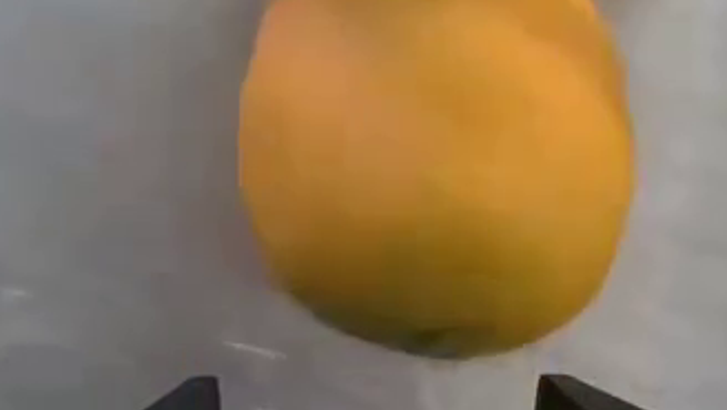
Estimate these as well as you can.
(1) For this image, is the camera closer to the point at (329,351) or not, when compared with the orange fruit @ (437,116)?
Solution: No.
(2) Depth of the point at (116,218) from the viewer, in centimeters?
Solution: Depth: 12.6 cm.
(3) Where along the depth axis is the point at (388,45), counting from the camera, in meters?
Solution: About 0.098 m.
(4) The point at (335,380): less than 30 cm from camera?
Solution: Yes.
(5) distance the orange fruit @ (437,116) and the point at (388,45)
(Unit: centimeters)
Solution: Roughly 1.2 cm in a straight line.
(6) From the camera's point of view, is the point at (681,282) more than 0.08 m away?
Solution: Yes.
